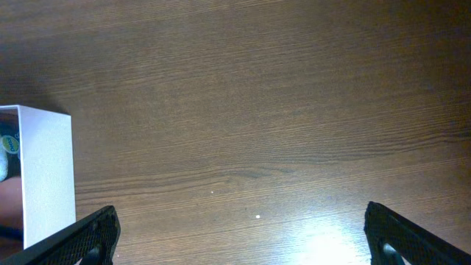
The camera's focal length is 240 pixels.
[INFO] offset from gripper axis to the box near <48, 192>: left: 24cm, down: 13cm
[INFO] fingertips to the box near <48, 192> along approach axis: 17cm
